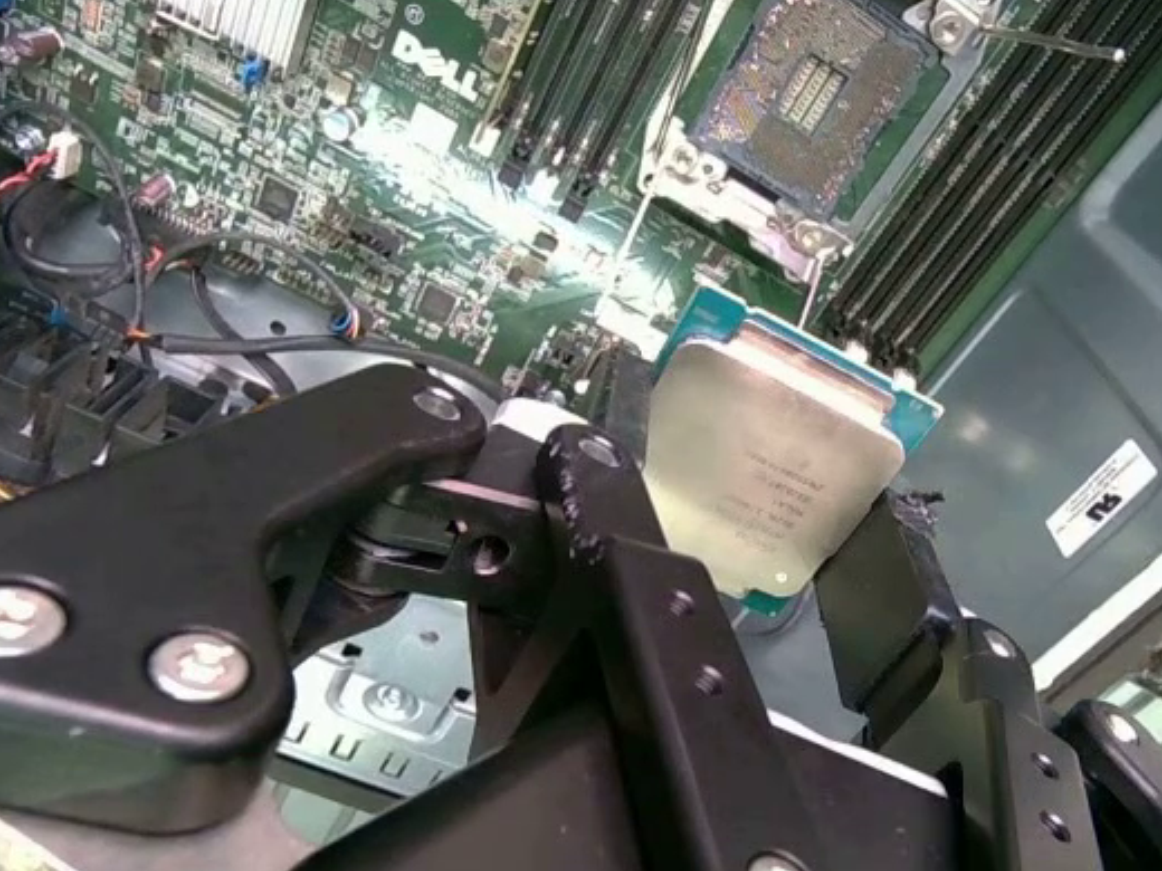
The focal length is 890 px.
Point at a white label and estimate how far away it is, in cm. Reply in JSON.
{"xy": [1098, 494], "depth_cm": 21.8}
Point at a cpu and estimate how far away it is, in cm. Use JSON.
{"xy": [774, 487], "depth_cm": 14.8}
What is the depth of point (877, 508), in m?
0.15
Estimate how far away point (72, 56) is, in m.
0.26
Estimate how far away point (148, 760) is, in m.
0.06
